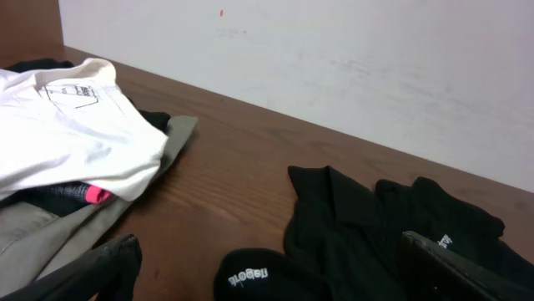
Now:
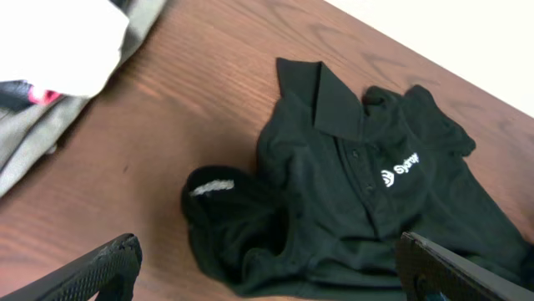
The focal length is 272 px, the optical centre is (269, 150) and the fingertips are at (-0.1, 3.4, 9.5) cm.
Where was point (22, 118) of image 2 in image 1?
[71, 219]
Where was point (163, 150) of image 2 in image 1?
[193, 252]
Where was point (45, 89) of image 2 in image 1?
[100, 188]
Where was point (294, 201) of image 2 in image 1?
[334, 284]
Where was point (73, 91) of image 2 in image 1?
[120, 192]
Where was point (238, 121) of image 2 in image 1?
[263, 221]
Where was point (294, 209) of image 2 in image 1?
[335, 292]
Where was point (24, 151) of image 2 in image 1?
[66, 252]
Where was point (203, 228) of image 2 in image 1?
out of view
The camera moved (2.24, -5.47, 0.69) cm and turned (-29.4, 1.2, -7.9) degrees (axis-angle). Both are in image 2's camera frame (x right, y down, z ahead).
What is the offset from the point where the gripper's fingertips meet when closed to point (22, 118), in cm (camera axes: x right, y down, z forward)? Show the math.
Same point in image 1: (71, 219)
Lens distortion: small
With the camera's turn undone = (71, 219) rotated by (29.4, -1.2, 7.9) degrees = (58, 46)
Disparity in y = 46 - 118 = -72 px
Pixels from centre = 46 - 150 = -104 px
Depth = (focal length * move down - pixels from centre * move ahead) / disparity = (272 * (-5.47) - (-104) * 0.69) / (-72) = (-1487.84 - (-71.76)) / (-72) = -1416.08 / (-72) = 19.7 cm
Right of the camera: about -18.2 cm
Down from the camera: about -2.4 cm
Offset = (right, down, depth) - fingertips = (-18.2, -2.4, 19.7) - (-0.1, 3.4, 9.5) = (-18.1, -5.8, 10.2) cm
Between the fingers? no
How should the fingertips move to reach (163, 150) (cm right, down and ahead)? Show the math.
Same point in image 1: (193, 252)
Lens distortion: small
With the camera's turn undone = (193, 252) rotated by (29.4, -1.2, 7.9) degrees = (187, 97)
Disparity in y = 97 - 150 = -53 px
Pixels from centre = 97 - 150 = -53 px
Depth = (focal length * move down - pixels from centre * move ahead) / disparity = (272 * (-5.47) - (-53) * 0.69) / (-53) = (-1487.84 - (-36.57)) / (-53) = -1451.27 / (-53) = 27.4 cm
Right of the camera = (x - centre x) * depth / focal length = (163 - 269) * 27.4 / 272 = -10.7 cm
Down from the camera = (y - centre y) * depth / focal length = (150 - 150) * 27.4 / 272 = 0.0 cm
Offset = (right, down, depth) - fingertips = (-10.7, 0.0, 27.4) - (-0.1, 3.4, 9.5) = (-10.6, -3.4, 17.9) cm
Between the fingers? no
